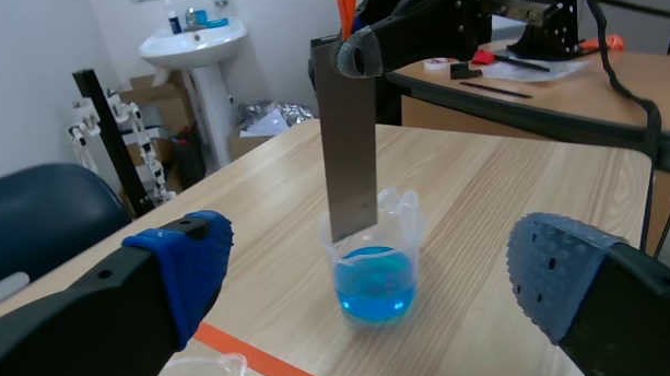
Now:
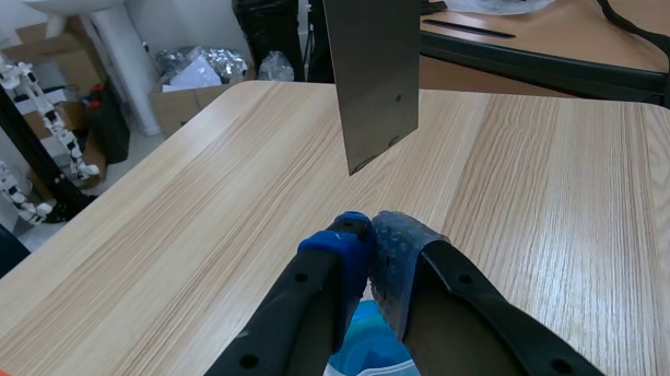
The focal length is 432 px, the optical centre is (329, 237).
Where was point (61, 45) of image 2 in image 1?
[163, 92]
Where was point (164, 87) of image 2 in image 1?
[241, 133]
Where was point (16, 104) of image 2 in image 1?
[123, 136]
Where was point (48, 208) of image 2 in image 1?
hidden
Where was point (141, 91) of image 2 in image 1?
[221, 135]
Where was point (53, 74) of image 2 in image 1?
[152, 115]
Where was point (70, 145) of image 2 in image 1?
[157, 173]
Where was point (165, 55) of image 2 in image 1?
[246, 106]
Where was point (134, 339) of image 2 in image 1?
hidden
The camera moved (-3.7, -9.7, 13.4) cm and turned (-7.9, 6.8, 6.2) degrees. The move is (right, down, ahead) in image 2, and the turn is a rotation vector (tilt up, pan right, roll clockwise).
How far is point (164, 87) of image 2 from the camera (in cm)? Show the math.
In image 1: (241, 133)
Lens distortion: small
Without the rotation = (241, 133) rotated by (7.9, -6.8, -6.2) degrees = (166, 77)
Disparity in y = 77 − 87 = -10 px
Pixels from centre = 77 − 237 = -160 px
Depth = (focal length × move down − pixels from centre × move ahead) ÷ disparity = (432 × (-9.7) − (-160) × 13.4) ÷ (-10) = (-4190.4 − (-2144)) ÷ (-10) = -2046.4 ÷ (-10) = 204.6 cm
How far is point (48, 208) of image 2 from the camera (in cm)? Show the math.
In image 1: hidden, so can't triangulate
Depth by eye ≈ 168.1 cm
